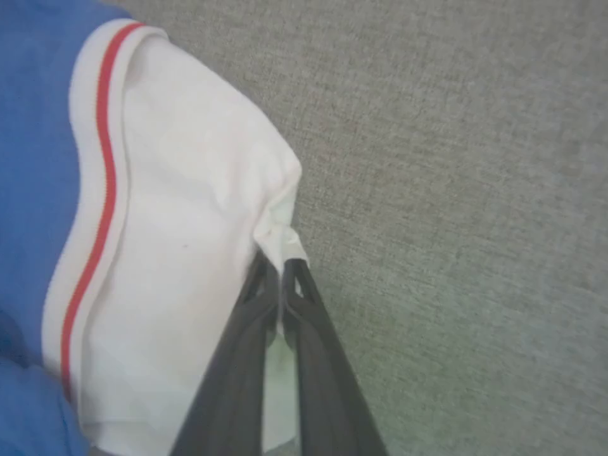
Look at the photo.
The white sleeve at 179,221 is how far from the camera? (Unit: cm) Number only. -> 9.7
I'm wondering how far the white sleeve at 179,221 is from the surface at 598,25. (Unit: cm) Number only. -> 13.9
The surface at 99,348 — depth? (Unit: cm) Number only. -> 9.6
